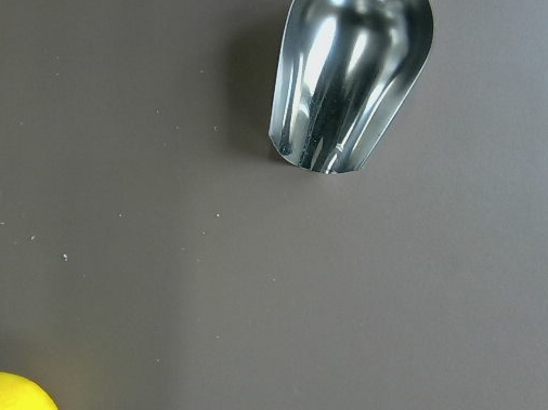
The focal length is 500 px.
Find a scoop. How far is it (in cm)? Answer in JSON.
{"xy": [357, 36], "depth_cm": 35.6}
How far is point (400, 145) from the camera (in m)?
0.37
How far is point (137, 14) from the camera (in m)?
0.37
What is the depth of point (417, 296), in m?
0.37
